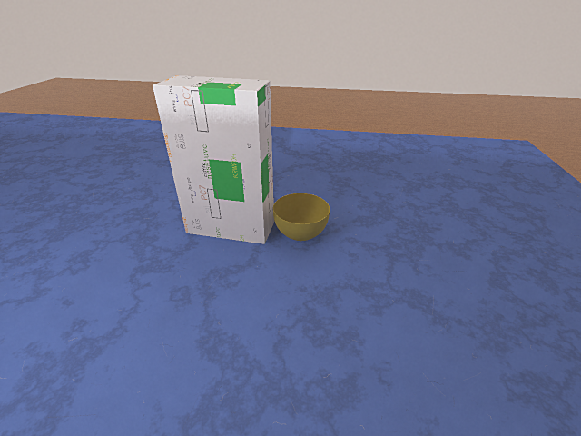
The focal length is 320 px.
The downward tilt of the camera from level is 35°.
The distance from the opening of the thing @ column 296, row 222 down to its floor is 46 mm.
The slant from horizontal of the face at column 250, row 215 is 90°.
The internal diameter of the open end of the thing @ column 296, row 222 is 90 mm.
